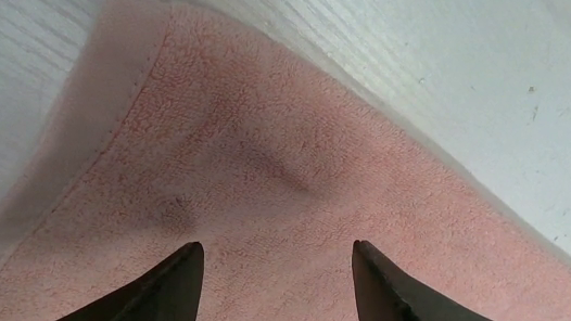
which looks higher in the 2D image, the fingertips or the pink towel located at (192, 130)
In the 2D image, the pink towel located at (192, 130) appears higher than the fingertips.
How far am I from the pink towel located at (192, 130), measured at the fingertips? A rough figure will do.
5 cm away.
